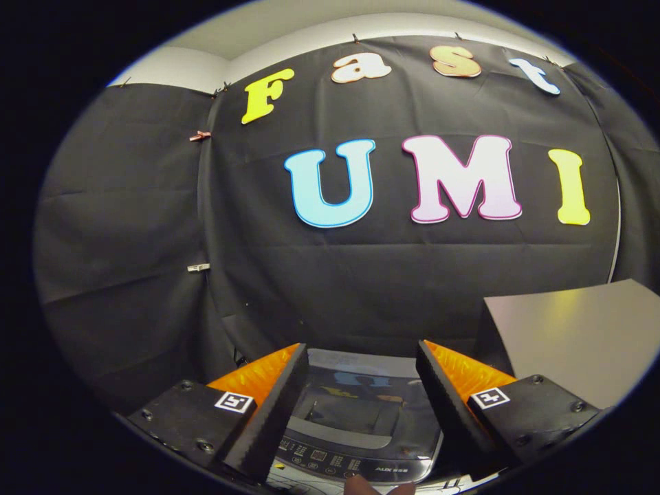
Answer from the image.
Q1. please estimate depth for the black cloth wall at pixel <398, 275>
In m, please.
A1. 0.667 m.

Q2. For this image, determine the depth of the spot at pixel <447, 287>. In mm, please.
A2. 608 mm.

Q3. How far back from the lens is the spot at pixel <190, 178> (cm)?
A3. 89.3 cm.

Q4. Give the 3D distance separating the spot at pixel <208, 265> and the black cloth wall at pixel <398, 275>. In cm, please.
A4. 83.7 cm.

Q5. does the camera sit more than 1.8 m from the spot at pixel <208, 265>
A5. No.

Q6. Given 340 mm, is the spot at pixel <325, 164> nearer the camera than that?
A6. No.

